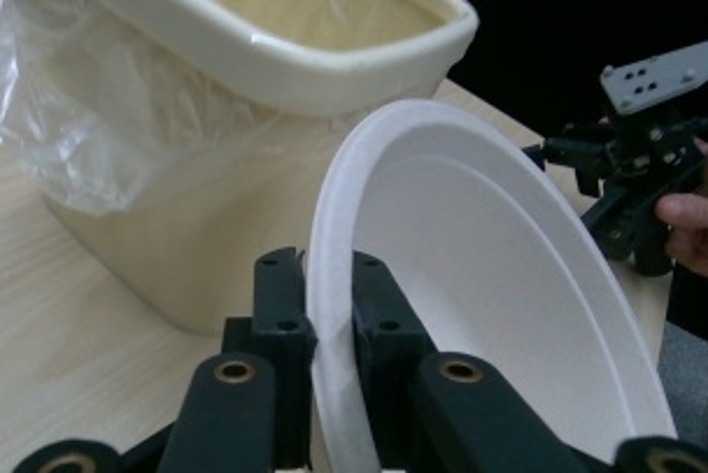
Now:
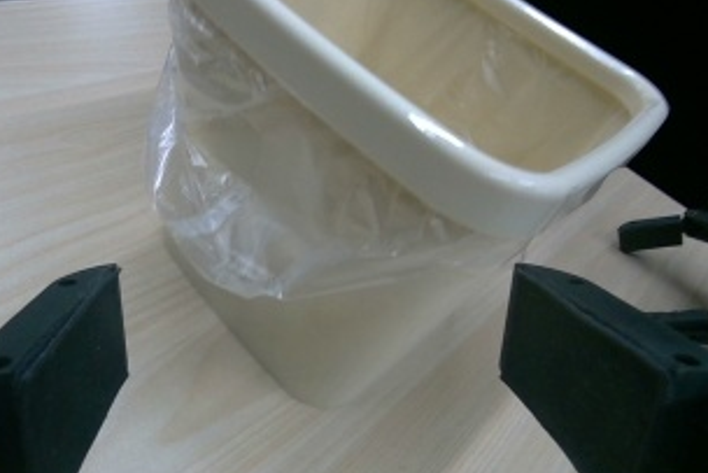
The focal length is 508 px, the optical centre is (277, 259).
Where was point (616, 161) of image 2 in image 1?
[419, 50]
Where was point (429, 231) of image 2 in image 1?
[241, 119]
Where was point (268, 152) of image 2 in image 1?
[103, 73]
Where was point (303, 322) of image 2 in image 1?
[170, 246]
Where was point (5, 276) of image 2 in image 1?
out of view
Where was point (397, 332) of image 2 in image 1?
[252, 240]
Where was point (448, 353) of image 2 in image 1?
hidden
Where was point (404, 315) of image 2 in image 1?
[251, 219]
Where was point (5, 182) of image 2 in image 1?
out of view
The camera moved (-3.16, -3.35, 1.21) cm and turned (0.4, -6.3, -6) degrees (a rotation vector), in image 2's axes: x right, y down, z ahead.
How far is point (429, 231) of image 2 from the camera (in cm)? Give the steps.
Same point in image 1: (241, 119)
Lens distortion: small
Without the rotation = (241, 119) rotated by (-0.4, 6.3, 6) degrees = (311, 123)
Shift in x = 311 − 429 = -118 px
Pixels from centre = 311 − 277 = 34 px
Depth = (focal length × move right − pixels from centre × move ahead) / shift = (508 × (-3.16) − 34 × 1.21) / (-118) = (-1605.28 − 41.14) / (-118) = -1646.42 / (-118) = 14.0 cm
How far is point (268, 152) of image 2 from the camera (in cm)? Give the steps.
Same point in image 1: (103, 73)
Lens distortion: small
Without the rotation = (103, 73) rotated by (-0.4, 6.3, 6) degrees = (183, 68)
Shift in x = 183 − 268 = -85 px
Pixels from centre = 183 − 277 = -94 px
Depth = (focal length × move right − pixels from centre × move ahead) / shift = (508 × (-3.16) − (-94) × 1.21) / (-85) = (-1605.28 − (-113.74)) / (-85) = -1491.54 / (-85) = 17.5 cm
